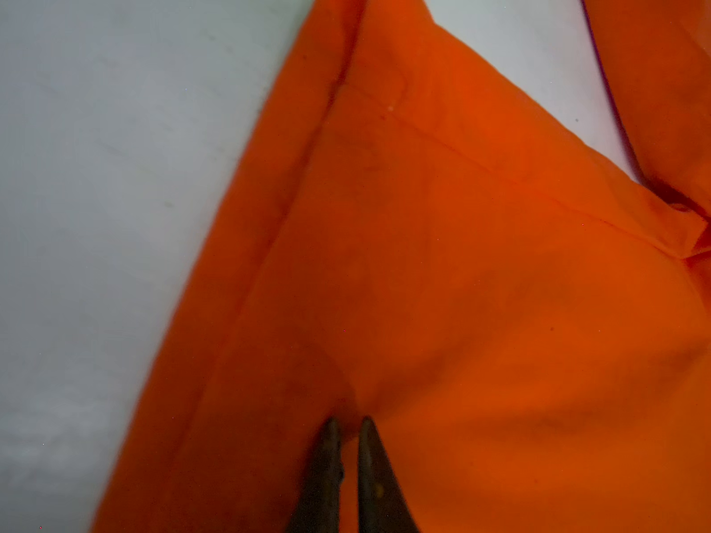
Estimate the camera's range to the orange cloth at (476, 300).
4.5 in
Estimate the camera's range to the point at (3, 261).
2.7 in
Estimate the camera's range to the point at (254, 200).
3.5 in
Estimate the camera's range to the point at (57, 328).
2.8 in
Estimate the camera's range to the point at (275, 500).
3.3 in
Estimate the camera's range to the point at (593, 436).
5.2 in
